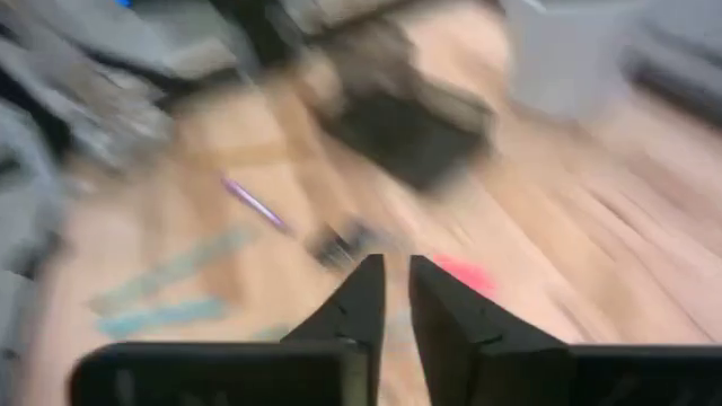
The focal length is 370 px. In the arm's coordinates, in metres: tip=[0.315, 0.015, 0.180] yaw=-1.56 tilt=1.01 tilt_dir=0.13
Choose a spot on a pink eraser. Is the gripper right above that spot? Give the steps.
Pink eraser: pixel (465, 271)
Where the gripper would land: (425, 391)
Offset right in the image ≈ 0.044 m
Offset up in the image ≈ 0.094 m
Image right, in the arm's axes = (cos(yaw), sin(yaw)) = (cos(-1.56), sin(-1.56)) = (0.011, -1.000)
Image up, in the arm's axes = (-sin(yaw), cos(yaw)) = (1.000, 0.011)
Move = offset right * image right + offset up * image up = 0.044 * (0.011, -1.000) + 0.094 * (1.000, 0.011) = (0.094, -0.043) m
New position = tip + move = (0.315, 0.015) + (0.094, -0.043) = (0.409, -0.028) m
Length of the move = sqrt(0.094^2 + (-0.043)^2) = 0.103 m
Lined up (within 0.02 m)? 0.103 >= 0.02, so no
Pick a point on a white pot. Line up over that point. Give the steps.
White pot: pixel (568, 33)
Where the gripper would land: (425, 391)
Offset right in the image ≈ 0.163 m
Offset up in the image ≈ 0.273 m
Image right, in the arm's axes = (cos(yaw), sin(yaw)) = (cos(-1.56), sin(-1.56)) = (0.011, -1.000)
Image up, in the arm's axes = (-sin(yaw), cos(yaw)) = (1.000, 0.011)
Move = offset right * image right + offset up * image up = 0.163 * (0.011, -1.000) + 0.273 * (1.000, 0.011) = (0.275, -0.160) m
New position = tip + move = (0.315, 0.015) + (0.275, -0.160) = (0.590, -0.145) m
Length of the move = sqrt(0.275^2 + (-0.160)^2) = 0.318 m
Already lined up (within 0.02 m)? 0.318 >= 0.02, so no
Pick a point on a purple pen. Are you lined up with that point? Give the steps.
Purple pen: pixel (239, 192)
Where the gripper would land: (425, 391)
Offset right in the image ≈ -0.201 m
Offset up in the image ≈ 0.227 m
Image right, in the arm's axes = (cos(yaw), sin(yaw)) = (cos(-1.56), sin(-1.56)) = (0.011, -1.000)
Image up, in the arm's axes = (-sin(yaw), cos(yaw)) = (1.000, 0.011)
Move = offset right * image right + offset up * image up = -0.201 * (0.011, -1.000) + 0.227 * (1.000, 0.011) = (0.225, 0.203) m
New position = tip + move = (0.315, 0.015) + (0.225, 0.203) = (0.540, 0.218) m
Length of the move = sqrt(0.225^2 + 0.203^2) = 0.303 m
Lined up (within 0.02 m)? 0.303 >= 0.02, so no
